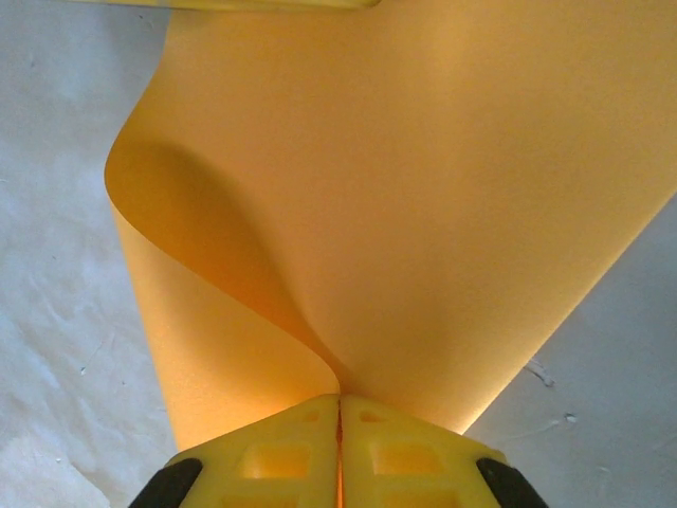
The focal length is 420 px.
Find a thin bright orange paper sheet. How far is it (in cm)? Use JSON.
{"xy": [370, 201], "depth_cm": 8.2}
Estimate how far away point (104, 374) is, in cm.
12.4
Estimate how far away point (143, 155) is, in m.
0.100
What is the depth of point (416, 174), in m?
0.077
